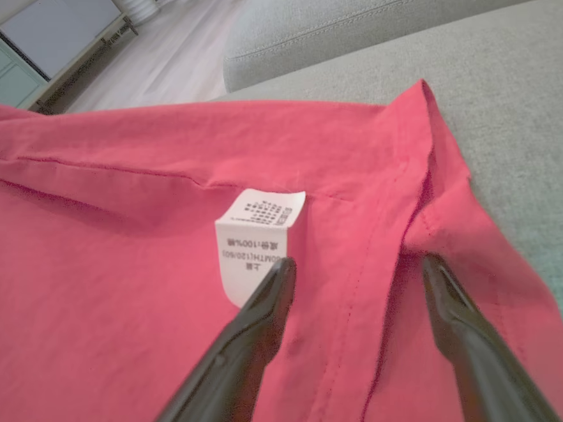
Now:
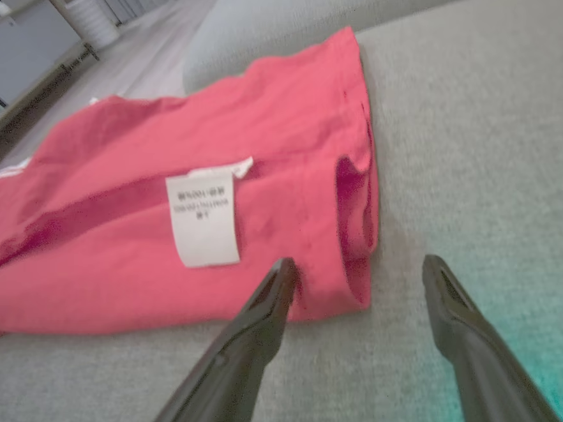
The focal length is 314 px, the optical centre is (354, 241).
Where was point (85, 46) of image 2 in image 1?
[125, 20]
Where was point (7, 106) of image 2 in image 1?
[51, 80]
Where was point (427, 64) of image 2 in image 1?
[527, 89]
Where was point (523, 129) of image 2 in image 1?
out of view
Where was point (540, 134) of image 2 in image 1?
out of view
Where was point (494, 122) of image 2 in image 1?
out of view
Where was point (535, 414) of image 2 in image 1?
on the gripper
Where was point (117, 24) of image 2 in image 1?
out of view
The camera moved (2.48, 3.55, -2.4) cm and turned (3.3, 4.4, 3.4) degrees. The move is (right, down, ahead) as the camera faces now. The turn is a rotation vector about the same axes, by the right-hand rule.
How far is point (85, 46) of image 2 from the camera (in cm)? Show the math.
Same point in image 1: (125, 20)
Lens distortion: too large to triangulate
Estimated depth ≈ 235.0 cm
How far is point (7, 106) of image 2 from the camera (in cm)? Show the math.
Same point in image 1: (51, 80)
Lens distortion: too large to triangulate
Estimated depth ≈ 170.5 cm
